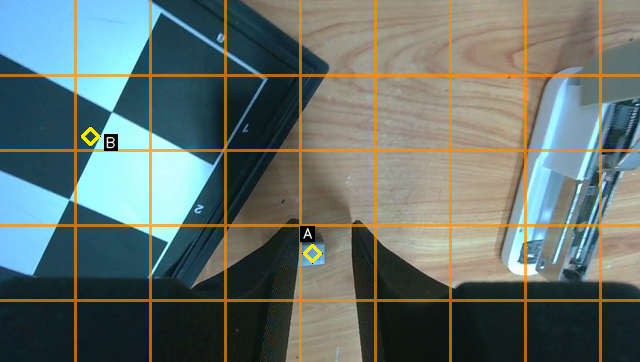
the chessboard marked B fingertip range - 9 centimetres
